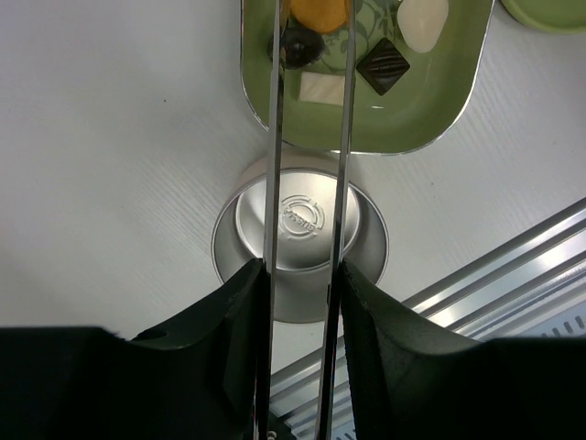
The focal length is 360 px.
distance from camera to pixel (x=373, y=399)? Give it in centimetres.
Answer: 7.5
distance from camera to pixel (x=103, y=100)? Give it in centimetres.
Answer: 25.3
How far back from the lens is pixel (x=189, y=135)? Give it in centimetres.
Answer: 26.4
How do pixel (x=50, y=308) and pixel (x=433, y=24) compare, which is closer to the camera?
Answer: pixel (x=433, y=24)
